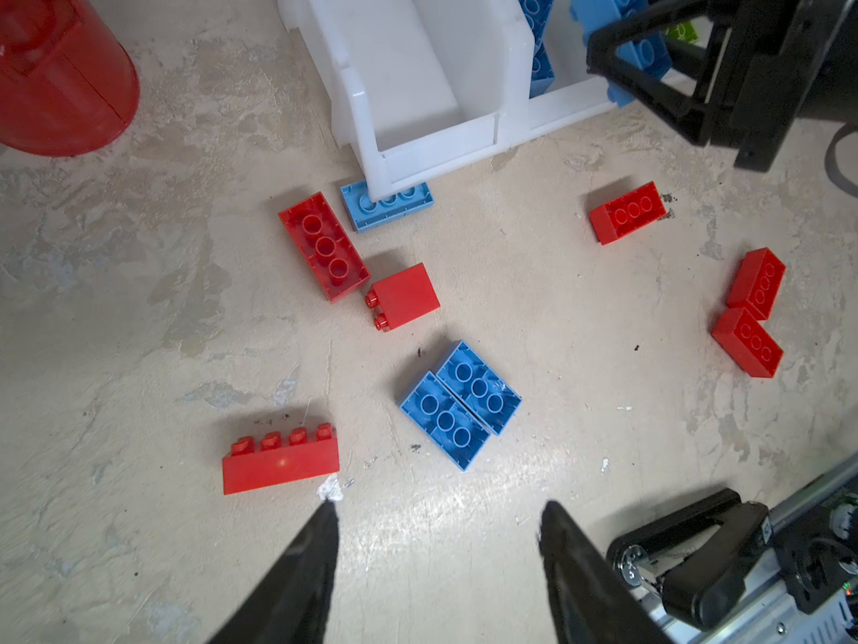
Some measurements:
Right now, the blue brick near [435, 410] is 0.157 metres from the gripper tips.
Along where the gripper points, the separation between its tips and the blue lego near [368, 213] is 0.207 metres.
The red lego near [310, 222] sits 0.245 metres from the camera.
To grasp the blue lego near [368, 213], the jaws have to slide left.
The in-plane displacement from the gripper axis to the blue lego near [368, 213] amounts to 0.049 metres left and 0.029 metres up.
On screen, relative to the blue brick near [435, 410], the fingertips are lower.
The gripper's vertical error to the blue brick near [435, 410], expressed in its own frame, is 0.082 metres down.
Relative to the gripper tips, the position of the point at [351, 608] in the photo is lower.
